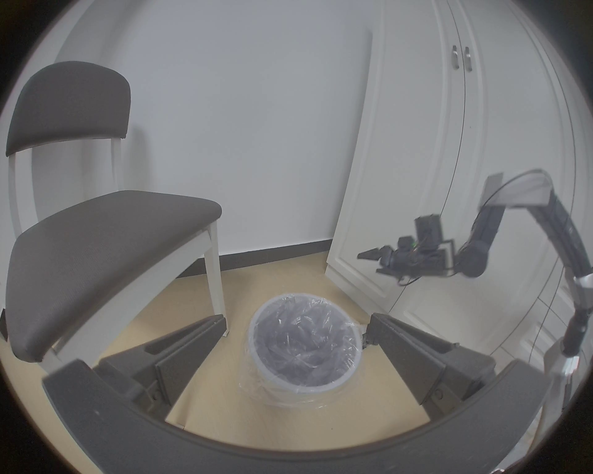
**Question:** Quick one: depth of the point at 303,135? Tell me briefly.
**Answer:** The camera is separated from the point at 303,135 by 25.9 inches.

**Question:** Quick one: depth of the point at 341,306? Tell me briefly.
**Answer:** The camera is separated from the point at 341,306 by 26.8 inches.

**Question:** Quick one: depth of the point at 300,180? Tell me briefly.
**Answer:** The camera is separated from the point at 300,180 by 30.0 inches.

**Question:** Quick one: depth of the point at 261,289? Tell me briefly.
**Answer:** The camera is separated from the point at 261,289 by 27.2 inches.

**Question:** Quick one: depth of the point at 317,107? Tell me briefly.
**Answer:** The camera is separated from the point at 317,107 by 24.4 inches.

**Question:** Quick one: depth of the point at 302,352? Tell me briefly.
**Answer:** The camera is separated from the point at 302,352 by 14.2 inches.

